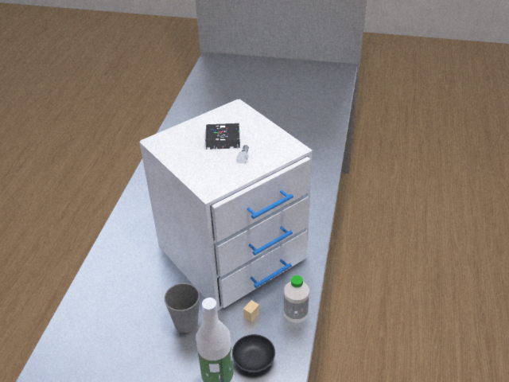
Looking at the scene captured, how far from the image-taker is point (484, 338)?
2246 millimetres

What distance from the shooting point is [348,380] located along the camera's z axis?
2127 mm

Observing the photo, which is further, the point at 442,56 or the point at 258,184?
the point at 442,56

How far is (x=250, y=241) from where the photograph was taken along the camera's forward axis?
4.995ft

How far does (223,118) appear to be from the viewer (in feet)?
5.315

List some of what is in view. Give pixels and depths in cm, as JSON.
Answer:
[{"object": "bottle", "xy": [296, 300], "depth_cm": 151.9}, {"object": "bowl", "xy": [253, 352], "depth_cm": 150.8}]

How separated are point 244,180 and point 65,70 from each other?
2.809 metres

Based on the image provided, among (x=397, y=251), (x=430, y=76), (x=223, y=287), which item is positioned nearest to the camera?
(x=223, y=287)

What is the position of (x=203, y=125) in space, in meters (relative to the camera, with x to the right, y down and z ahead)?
(-0.136, -0.174, 1.600)

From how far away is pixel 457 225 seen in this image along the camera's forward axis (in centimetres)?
270.2

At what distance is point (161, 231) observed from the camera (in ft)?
5.624

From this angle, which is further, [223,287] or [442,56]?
[442,56]

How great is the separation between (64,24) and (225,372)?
3654mm

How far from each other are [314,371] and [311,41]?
4.437 ft

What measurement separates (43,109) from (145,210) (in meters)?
1.897

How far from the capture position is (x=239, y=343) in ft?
4.961

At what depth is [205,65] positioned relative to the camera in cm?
262.3

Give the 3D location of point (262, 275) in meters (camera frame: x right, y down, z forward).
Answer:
(0.021, 0.231, 1.639)
